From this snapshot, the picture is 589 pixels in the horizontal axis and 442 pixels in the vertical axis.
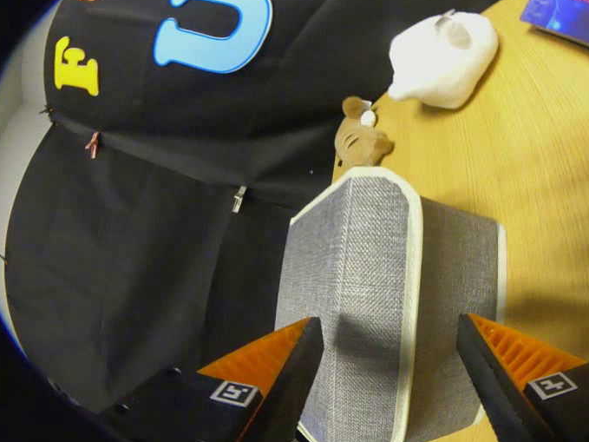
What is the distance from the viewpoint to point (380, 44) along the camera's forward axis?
49.0 centimetres

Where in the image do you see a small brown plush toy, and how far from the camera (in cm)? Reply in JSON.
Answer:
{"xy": [360, 137], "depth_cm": 52.4}

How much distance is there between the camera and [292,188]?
3.622ft

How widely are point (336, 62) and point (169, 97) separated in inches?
21.11

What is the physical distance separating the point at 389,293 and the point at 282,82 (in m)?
0.682

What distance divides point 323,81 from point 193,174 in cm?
66.3

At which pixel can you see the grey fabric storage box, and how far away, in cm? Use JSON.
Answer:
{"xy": [382, 290], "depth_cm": 17.7}

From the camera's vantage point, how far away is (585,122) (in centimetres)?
14.1

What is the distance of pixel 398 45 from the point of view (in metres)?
0.307

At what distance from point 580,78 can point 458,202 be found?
0.236m

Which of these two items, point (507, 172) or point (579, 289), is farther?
point (507, 172)

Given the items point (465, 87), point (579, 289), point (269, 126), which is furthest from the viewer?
point (269, 126)

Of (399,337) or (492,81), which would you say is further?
(492,81)

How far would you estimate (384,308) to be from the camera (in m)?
0.173

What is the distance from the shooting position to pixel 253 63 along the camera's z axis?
617 mm

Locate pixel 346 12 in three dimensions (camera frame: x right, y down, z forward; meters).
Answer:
(0.059, -0.485, 0.430)

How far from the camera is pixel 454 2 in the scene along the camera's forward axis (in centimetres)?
32.4

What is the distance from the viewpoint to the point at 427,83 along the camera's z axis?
0.289 m

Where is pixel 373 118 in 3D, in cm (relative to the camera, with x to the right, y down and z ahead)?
(16.7, -26.7, 58.8)
